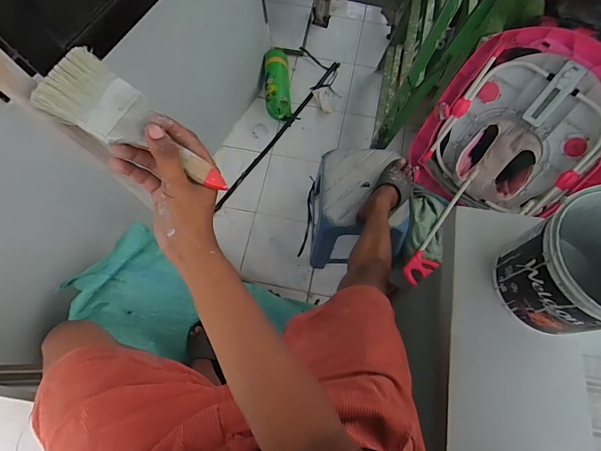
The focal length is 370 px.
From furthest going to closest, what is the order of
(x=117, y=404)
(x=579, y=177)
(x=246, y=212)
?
(x=246, y=212) > (x=579, y=177) > (x=117, y=404)

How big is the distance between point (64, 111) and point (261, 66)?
1585 millimetres

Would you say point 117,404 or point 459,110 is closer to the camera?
point 117,404

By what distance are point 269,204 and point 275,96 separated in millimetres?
507

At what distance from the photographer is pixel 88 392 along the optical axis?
0.520m

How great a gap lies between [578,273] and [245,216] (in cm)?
115.4

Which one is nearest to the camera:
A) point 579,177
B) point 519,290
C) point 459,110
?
point 519,290

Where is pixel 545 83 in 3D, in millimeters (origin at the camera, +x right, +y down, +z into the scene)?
(792, -458, 1178)

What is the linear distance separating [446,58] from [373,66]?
840 mm

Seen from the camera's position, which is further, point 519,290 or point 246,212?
point 246,212

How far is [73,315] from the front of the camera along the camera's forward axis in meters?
0.981

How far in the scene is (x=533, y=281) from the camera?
0.520 meters

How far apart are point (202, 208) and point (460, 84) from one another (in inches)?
49.47

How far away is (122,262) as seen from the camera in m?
1.078

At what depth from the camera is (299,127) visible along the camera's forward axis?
5.905ft

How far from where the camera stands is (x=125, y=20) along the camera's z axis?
0.830 metres

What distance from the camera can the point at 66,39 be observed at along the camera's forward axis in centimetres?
75.6

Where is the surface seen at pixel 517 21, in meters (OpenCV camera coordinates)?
(0.797, -0.747, 1.339)

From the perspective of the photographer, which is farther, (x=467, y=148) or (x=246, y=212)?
(x=246, y=212)

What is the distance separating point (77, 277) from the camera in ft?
3.503

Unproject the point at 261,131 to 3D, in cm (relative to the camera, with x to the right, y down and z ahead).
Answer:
(-18.1, -44.4, 177.2)

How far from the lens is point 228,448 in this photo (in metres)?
0.443

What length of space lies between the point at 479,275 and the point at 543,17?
3.947 ft
